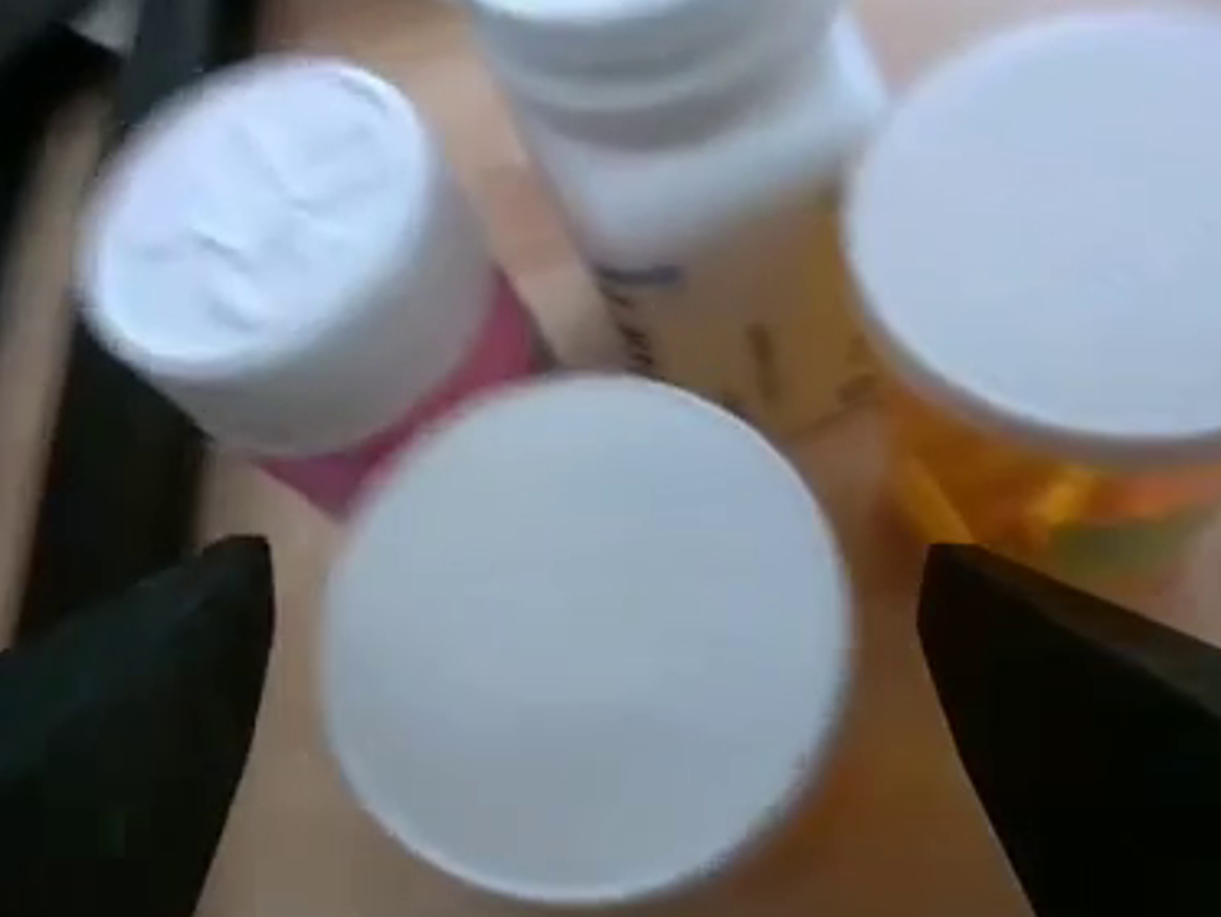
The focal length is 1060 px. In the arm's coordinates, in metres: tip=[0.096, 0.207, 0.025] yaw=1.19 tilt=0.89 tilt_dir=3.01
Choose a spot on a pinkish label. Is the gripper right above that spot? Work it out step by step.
Pinkish label: at (486, 361)
Spot straight below the gripper: (621, 591)
Gap right in the image ~ -0.010 m
Gap up in the image ~ 0.021 m
Image right, in the arm's axes = (cos(yaw), sin(yaw)) = (cos(1.19), sin(1.19)) = (0.372, 0.928)
Image up, in the arm's axes = (-sin(yaw), cos(yaw)) = (-0.928, 0.372)
Move = gap right * image right + gap up * image up = -0.010 * (0.372, 0.928) + 0.021 * (-0.928, 0.372) = (-0.023, -0.001) m
New position = tip + move = (0.096, 0.207) + (-0.023, -0.001) = (0.073, 0.206) m
Length of the move = sqrt((-0.023)**2 + (-0.001)**2) = 0.023 m
Lined up (within 0.02 m)? 0.023 >= 0.02, so no
